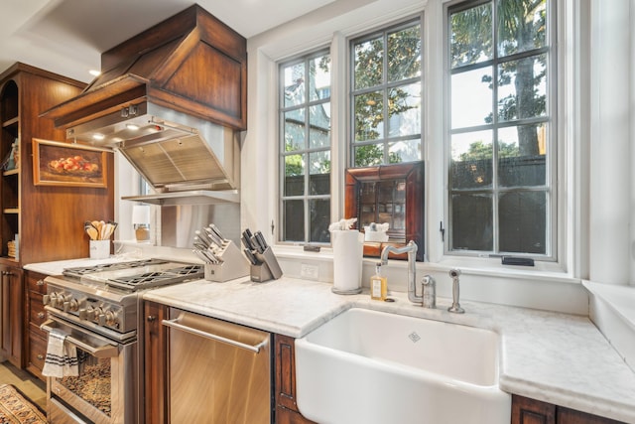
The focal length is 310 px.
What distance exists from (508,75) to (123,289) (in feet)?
7.28

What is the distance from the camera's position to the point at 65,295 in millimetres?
1830

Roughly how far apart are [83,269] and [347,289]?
1.76 m

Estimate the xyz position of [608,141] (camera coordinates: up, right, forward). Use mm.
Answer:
(260, 1074, 1146)

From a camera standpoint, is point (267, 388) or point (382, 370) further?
point (267, 388)

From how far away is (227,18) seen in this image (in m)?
1.95

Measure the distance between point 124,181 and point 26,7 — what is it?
5.20 feet

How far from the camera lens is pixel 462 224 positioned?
1.60 m

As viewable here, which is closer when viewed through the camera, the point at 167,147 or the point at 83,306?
the point at 83,306

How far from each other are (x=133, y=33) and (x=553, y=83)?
2502 millimetres

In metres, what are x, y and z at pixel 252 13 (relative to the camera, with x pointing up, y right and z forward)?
(1.21, -0.40, 1.90)

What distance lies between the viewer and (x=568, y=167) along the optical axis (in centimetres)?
134

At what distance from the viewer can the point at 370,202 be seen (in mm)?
1729

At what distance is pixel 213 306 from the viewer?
136 cm

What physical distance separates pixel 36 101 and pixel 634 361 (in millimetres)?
3863

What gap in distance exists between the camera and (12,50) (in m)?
2.30

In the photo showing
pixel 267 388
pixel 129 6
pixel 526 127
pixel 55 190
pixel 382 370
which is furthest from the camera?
pixel 55 190

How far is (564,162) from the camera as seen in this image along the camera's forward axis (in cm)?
137

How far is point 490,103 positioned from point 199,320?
1728mm

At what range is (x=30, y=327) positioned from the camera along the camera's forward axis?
2508 millimetres

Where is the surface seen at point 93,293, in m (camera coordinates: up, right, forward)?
(-0.43, -1.20, 1.66)

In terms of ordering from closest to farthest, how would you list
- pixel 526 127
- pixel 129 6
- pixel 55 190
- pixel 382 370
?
1. pixel 382 370
2. pixel 526 127
3. pixel 129 6
4. pixel 55 190

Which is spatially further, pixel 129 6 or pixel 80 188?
pixel 80 188
